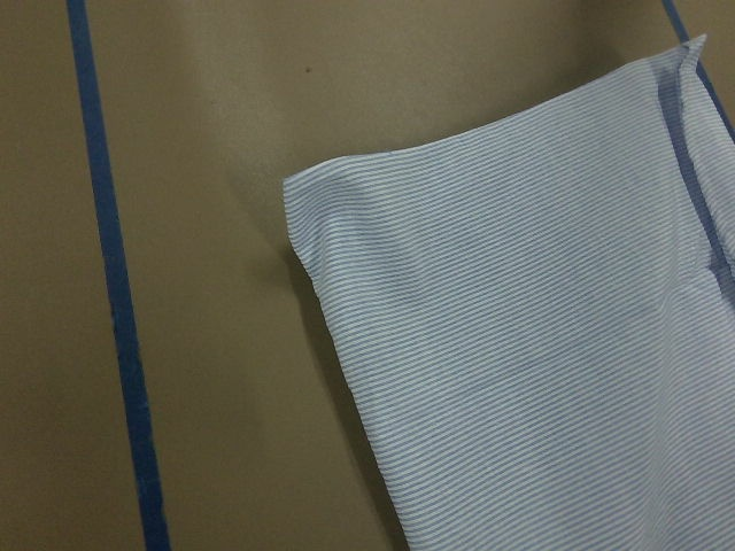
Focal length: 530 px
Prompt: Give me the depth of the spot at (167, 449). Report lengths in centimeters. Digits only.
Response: 24.0

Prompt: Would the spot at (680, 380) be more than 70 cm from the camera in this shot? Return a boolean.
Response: false

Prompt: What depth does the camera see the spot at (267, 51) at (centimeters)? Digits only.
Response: 31.1

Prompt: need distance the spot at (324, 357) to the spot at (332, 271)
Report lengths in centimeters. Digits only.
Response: 4.3

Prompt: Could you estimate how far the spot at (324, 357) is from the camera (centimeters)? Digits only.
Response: 26.5

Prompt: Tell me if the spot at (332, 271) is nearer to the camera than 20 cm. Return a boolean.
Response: false

